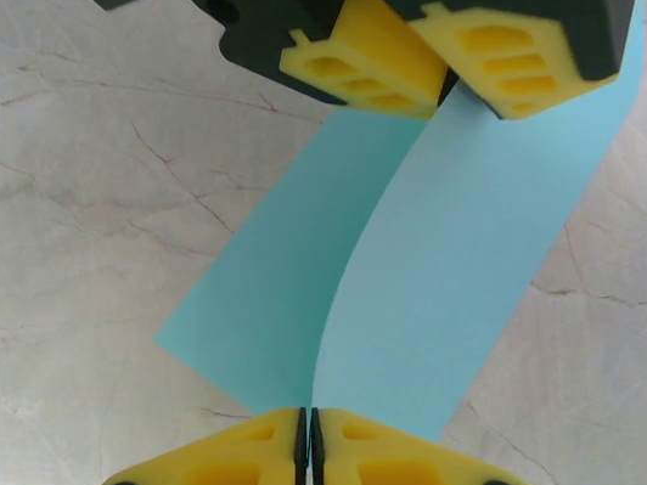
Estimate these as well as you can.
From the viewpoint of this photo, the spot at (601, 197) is 19.5 centimeters away.
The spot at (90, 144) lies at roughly 14.3 centimeters from the camera.
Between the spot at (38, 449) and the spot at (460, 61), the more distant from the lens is the spot at (38, 449).
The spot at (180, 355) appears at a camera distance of 14.2 centimeters.
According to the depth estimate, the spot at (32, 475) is 12.7 centimeters from the camera.
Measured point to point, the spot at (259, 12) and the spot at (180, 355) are 10.1 centimeters apart.
